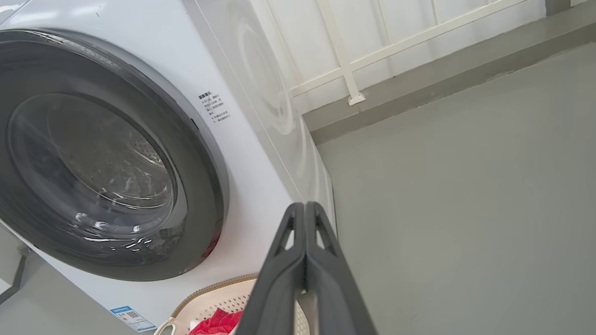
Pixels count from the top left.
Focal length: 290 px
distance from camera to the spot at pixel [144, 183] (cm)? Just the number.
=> 54.6
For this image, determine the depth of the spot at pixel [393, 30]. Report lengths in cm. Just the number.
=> 116.0
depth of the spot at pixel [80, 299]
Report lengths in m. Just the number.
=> 1.047
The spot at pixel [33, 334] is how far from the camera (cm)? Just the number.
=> 101.5
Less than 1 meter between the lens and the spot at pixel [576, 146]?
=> yes
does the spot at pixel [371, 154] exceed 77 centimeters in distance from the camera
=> yes
